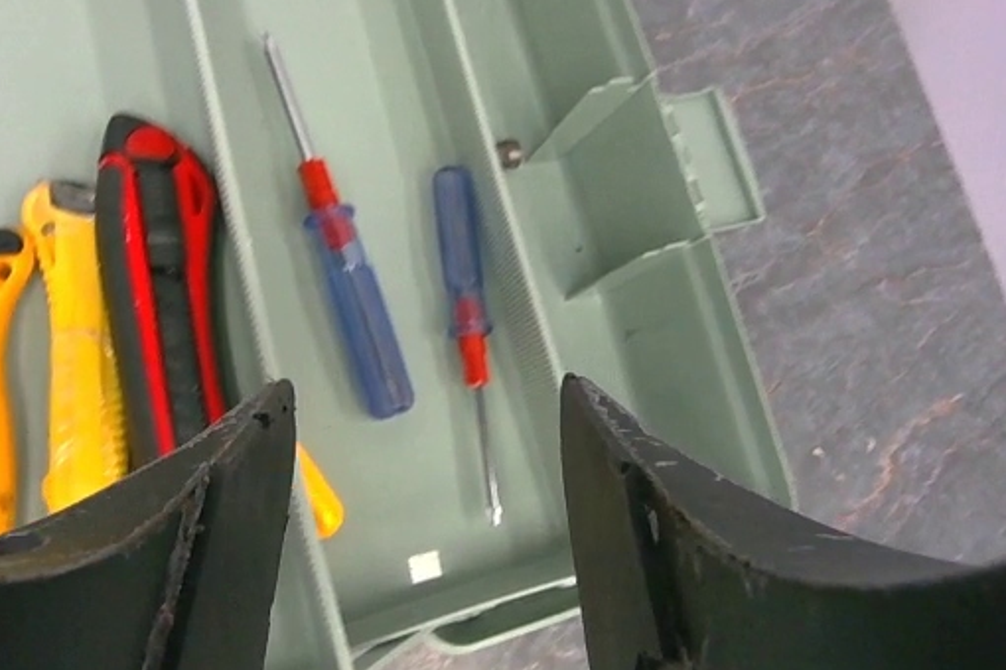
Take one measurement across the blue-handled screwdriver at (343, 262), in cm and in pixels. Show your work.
True span ≈ 18.8 cm
Opposite edges: (271, 36), (393, 415)
Span in pixels = √((393 - 271)² + (415 - 36)²) = 398 px
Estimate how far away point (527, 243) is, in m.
0.525
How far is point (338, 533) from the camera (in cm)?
32.3
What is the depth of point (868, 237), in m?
0.610
